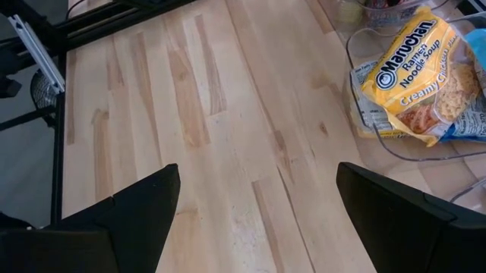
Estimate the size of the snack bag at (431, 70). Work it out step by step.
Real size: about 12.5 cm
Edge pixels: (388, 121), (460, 38)
Size in pixels = sqrt((460 - 388)^2 + (121 - 38)^2) = 110 px
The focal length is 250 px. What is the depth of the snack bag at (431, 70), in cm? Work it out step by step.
Depth = focal length * real size / size in pixels = 250 * 12.5 / 110 = 28.4 cm
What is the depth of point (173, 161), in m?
0.40
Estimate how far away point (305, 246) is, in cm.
31.8
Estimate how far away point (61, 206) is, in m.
0.41
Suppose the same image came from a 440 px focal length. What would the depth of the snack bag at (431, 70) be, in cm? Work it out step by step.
Depth = focal length * real size / size in pixels = 440 * 12.5 / 110 = 50.0 cm
